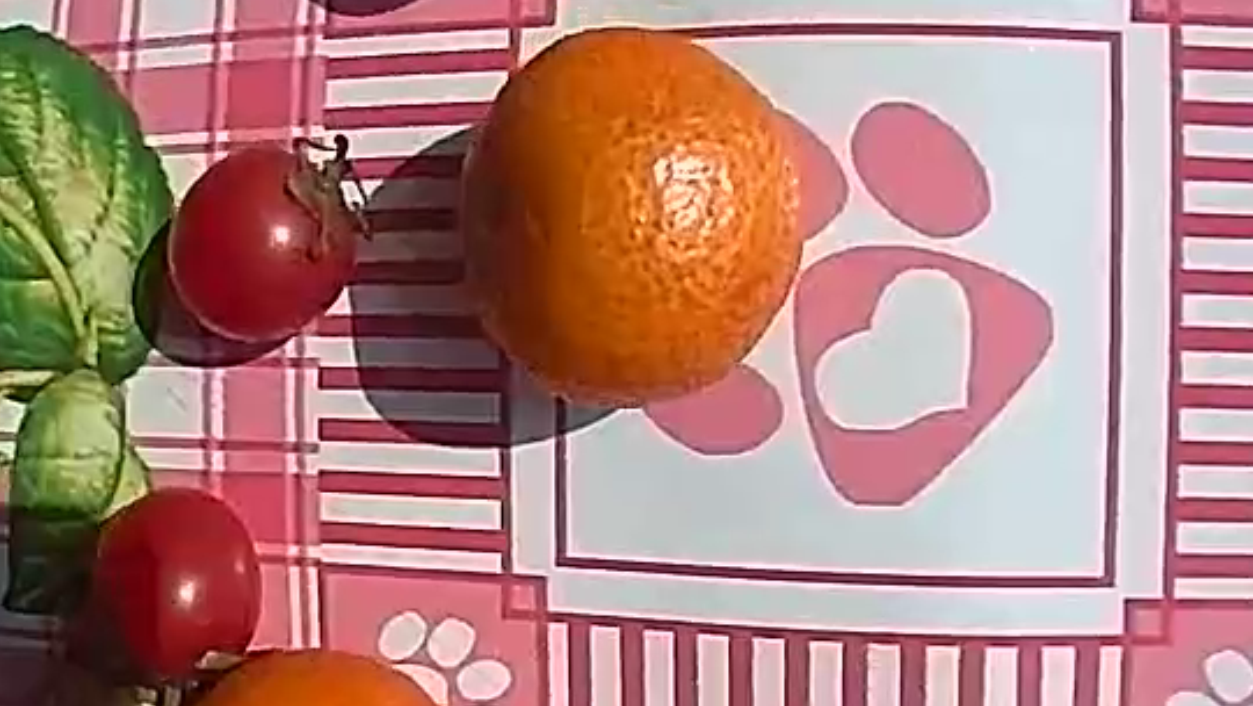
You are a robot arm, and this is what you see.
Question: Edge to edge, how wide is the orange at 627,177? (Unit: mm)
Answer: 33

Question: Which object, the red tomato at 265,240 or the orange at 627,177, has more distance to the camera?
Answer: red tomato

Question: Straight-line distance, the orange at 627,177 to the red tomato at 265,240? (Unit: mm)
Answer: 50

